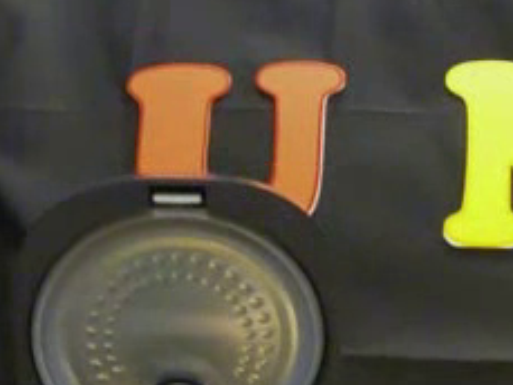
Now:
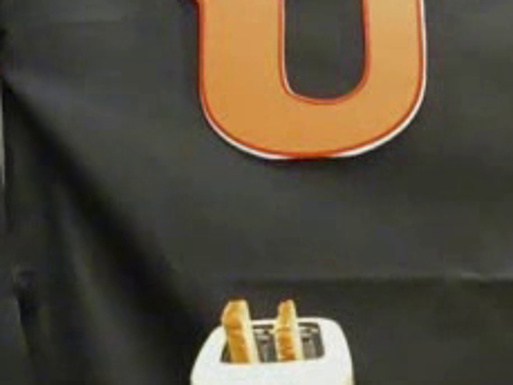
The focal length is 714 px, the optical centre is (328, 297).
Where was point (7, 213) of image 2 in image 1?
out of view
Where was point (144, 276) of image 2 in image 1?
hidden
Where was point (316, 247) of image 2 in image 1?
hidden
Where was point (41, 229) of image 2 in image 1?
out of view
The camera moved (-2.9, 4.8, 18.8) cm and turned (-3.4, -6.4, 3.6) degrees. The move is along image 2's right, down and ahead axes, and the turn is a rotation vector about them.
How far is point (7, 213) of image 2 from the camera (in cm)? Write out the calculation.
Match in image 1: out of view, so can't triangulate
Depth ≈ 85.8 cm
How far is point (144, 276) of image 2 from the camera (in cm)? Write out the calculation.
Match in image 1: hidden, so can't triangulate
Depth ≈ 83.5 cm
